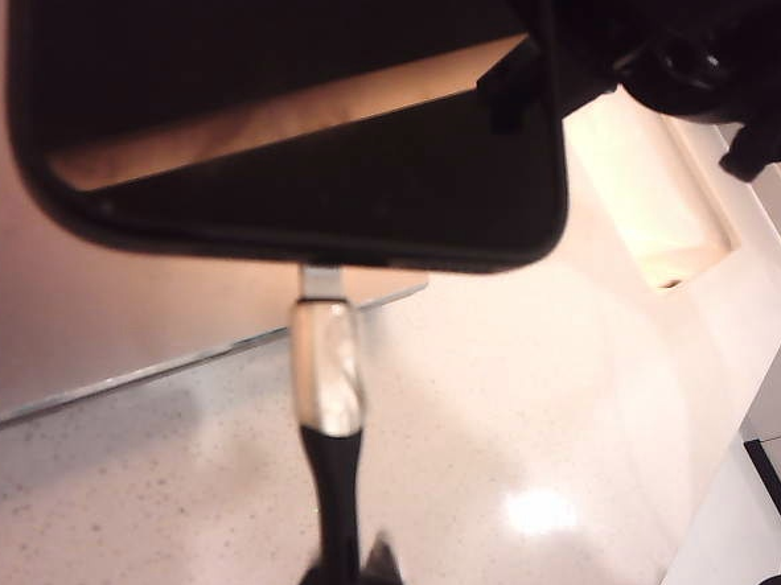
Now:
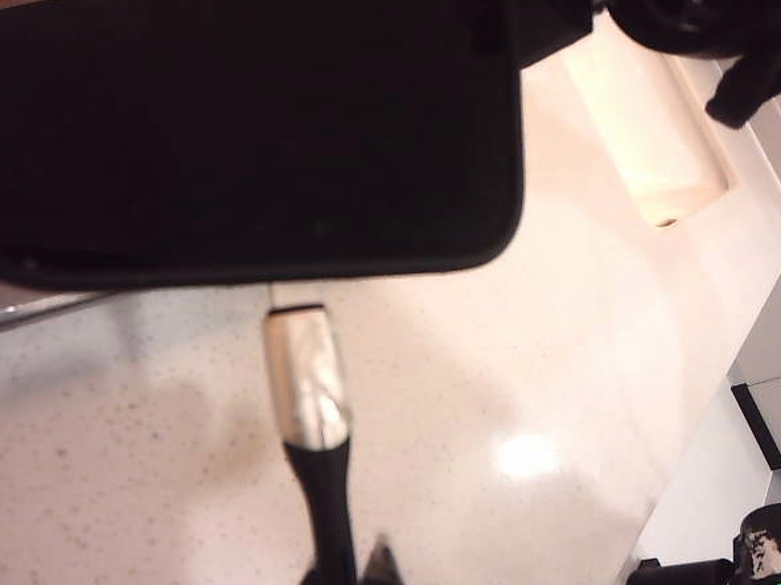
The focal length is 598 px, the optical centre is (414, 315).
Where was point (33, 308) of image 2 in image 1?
[75, 394]
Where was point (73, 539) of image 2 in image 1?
out of view
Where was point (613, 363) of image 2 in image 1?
[620, 429]
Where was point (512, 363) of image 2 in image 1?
[520, 431]
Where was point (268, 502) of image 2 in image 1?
[285, 575]
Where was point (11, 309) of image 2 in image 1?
[56, 396]
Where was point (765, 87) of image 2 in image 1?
moved
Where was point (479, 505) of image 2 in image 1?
[488, 576]
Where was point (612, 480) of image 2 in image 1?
[621, 548]
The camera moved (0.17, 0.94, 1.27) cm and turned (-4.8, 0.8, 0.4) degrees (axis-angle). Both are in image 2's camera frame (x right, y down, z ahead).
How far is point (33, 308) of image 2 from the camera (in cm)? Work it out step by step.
Match in image 1: (75, 394)
Lens distortion: small
Corrected for the turn = (75, 394) rotated by (4.8, -0.8, -0.4) degrees = (67, 346)
Disparity in y = 346 - 308 = 38 px
Pixels from centre = 346 - 315 = 31 px
Depth = (focal length * move down - pixels from centre * move ahead) / disparity = (598 * 0.94 - 31 * 1.27) / 38 = (562.12 - 39.37) / 38 = 522.75 / 38 = 13.8 cm
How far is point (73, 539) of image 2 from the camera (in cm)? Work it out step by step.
Match in image 1: out of view, so can't triangulate
Depth: about 14.7 cm
